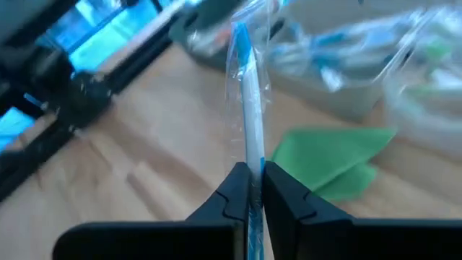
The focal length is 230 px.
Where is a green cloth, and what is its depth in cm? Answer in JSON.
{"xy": [323, 155], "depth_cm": 28.6}
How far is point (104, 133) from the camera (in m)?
0.488
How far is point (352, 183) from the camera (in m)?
0.253
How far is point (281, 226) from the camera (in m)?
0.070
